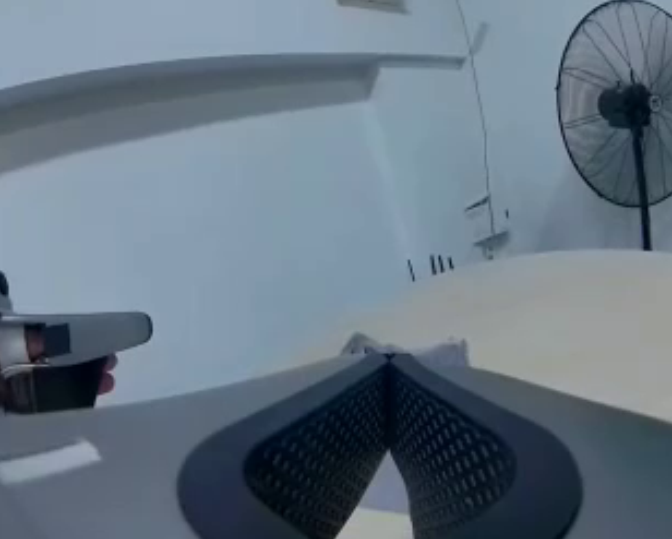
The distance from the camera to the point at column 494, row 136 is 153.8 centimetres.
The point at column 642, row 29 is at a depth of 62.6 centimetres.
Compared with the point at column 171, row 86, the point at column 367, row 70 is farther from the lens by 35.0 centimetres.
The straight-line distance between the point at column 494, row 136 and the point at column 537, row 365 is 151.6 centimetres.
